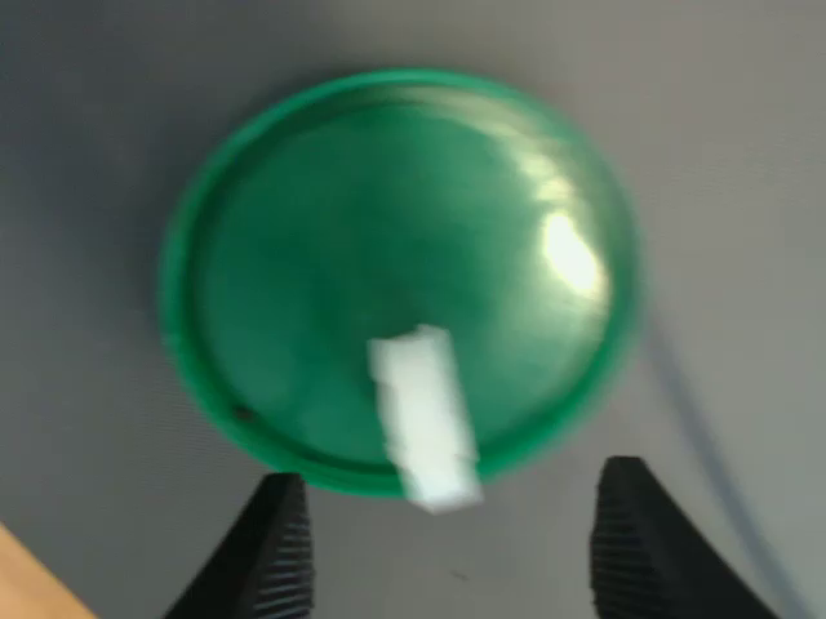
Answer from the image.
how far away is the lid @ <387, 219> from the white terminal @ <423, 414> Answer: Approximately 4.0 cm.
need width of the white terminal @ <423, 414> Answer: Approximately 1.8 cm.
